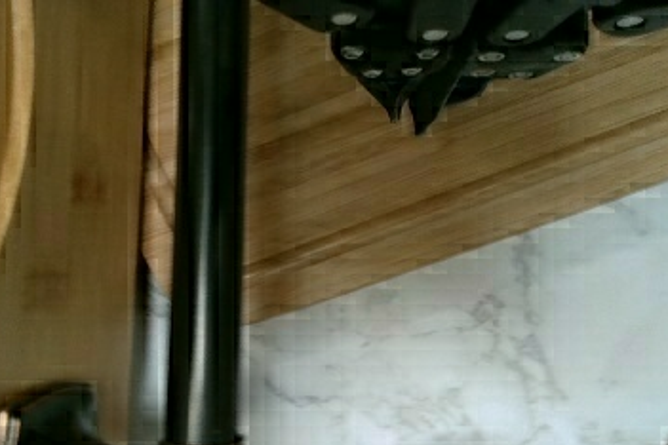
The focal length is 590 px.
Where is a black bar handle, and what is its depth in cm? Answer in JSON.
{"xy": [208, 236], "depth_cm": 17.3}
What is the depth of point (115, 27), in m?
0.225
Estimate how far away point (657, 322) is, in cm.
22.9
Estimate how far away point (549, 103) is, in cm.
23.0
